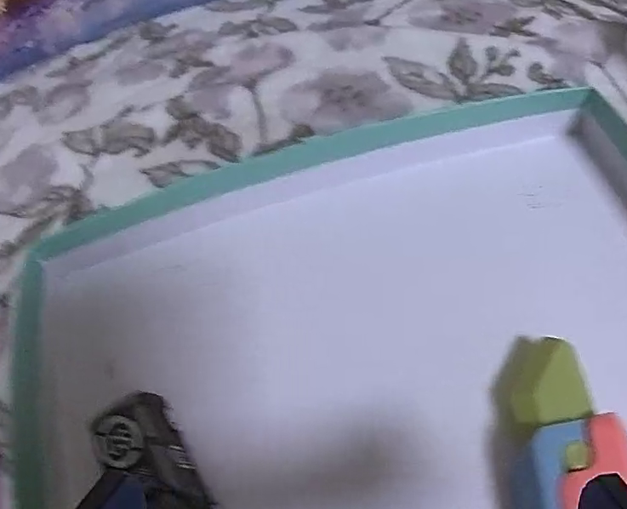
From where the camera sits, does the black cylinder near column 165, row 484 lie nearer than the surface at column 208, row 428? yes
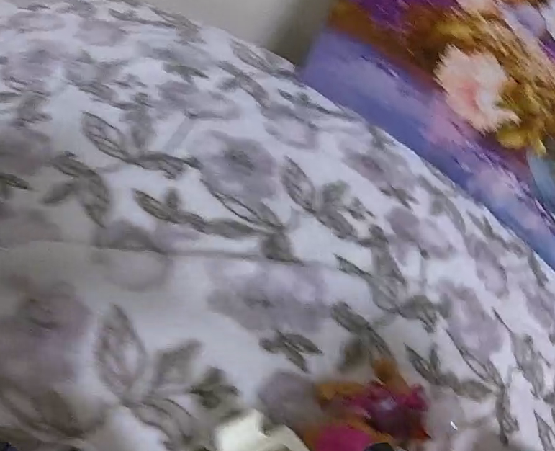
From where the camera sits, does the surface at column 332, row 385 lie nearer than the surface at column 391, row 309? yes
